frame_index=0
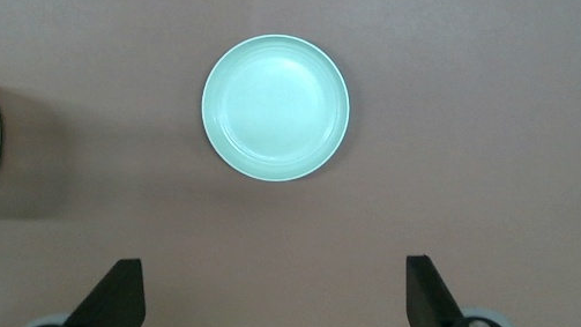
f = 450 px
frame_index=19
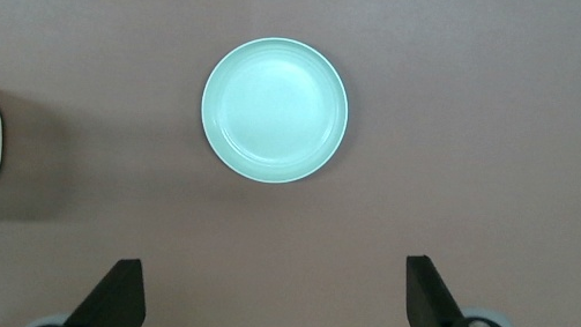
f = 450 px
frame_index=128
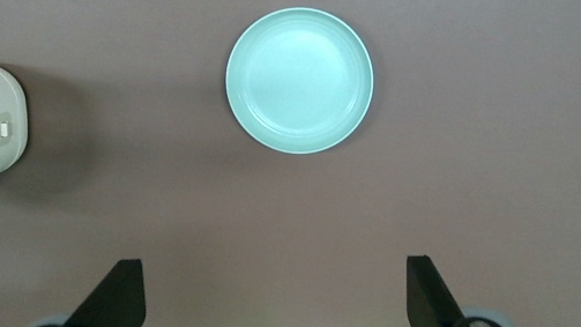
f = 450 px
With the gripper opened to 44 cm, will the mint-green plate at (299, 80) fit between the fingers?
yep

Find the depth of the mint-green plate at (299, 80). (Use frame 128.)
61.3 cm

